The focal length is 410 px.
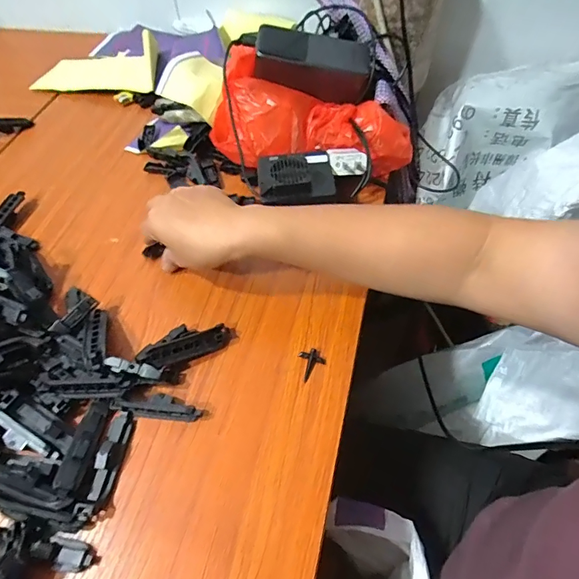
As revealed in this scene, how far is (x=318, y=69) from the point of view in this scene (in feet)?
1.517

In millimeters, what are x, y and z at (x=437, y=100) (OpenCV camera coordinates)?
(229, -293, 635)

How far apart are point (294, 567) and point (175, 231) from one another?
261mm

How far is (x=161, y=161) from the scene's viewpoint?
1.653 feet

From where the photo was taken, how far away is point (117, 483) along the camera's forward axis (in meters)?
0.305

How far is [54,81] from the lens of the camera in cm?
64.1

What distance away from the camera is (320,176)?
41.5 centimetres

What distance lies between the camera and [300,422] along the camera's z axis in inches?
12.72

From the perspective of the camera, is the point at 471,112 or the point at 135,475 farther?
the point at 471,112

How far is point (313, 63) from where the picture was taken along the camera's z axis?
1.496 feet

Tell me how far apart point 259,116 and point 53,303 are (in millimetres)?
287

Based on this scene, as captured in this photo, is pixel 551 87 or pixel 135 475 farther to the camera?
pixel 551 87

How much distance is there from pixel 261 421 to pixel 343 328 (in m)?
0.110

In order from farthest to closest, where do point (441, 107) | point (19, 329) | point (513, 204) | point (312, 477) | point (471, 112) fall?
point (441, 107) → point (471, 112) → point (513, 204) → point (19, 329) → point (312, 477)

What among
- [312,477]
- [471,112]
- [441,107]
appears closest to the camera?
[312,477]

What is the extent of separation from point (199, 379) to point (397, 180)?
0.368m

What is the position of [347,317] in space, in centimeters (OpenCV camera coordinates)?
(5.3, 2.6, 37.8)

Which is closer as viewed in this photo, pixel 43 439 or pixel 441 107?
pixel 43 439

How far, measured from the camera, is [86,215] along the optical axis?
0.472 meters

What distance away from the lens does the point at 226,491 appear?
296 millimetres

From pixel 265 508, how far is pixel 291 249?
0.621 feet

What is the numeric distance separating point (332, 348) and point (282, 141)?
9.67 inches

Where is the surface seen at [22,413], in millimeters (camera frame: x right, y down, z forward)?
(-205, 96, 314)
